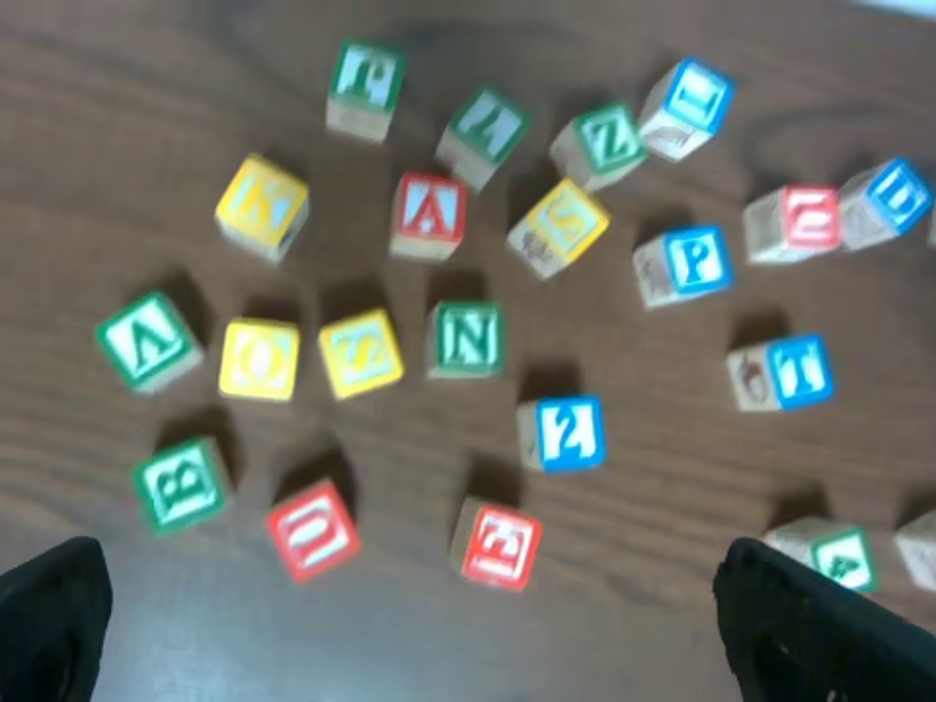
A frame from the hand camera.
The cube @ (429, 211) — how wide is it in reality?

0.032 meters

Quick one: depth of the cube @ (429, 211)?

0.283 meters

